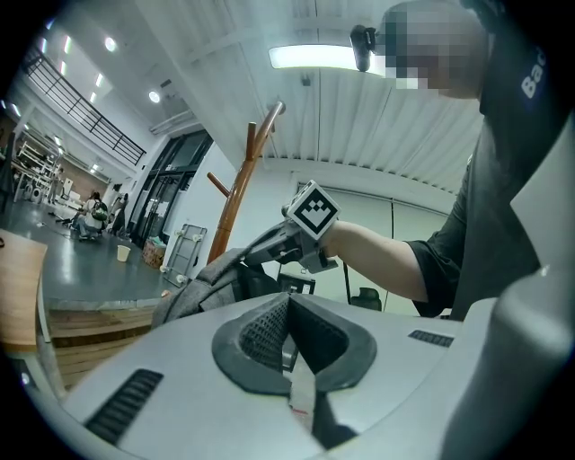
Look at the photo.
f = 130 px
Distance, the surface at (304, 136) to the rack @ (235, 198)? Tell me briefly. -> Around 1.88 meters, point to point.
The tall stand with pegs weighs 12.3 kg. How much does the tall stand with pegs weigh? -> The tall stand with pegs weighs 12.3 kg.
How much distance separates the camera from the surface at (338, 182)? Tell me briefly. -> Approximately 2.11 meters.
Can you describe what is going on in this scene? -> A person in a short-sleeved top is reaching out with a device that has a square patterned marker on it, close to some fabric. A tall stand with pegs is behind the fabric. Further back is a large indoor space with a railed upper level and some people in the distance.
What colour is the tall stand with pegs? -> The stand with pegs is reddish brown.
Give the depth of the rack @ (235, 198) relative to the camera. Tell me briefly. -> Close to 0.30 meters.
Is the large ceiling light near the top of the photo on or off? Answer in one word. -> On
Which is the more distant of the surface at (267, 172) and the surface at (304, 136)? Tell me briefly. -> I'd go with the surface at (267, 172).
